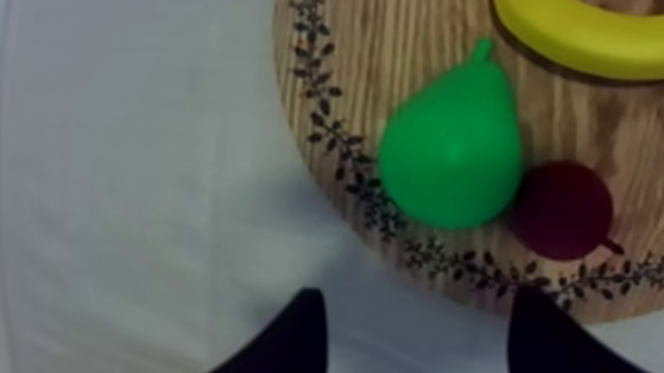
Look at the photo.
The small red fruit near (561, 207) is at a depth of 260 mm.
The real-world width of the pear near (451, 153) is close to 75 mm.
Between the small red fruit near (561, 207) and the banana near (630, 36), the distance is 91 mm.
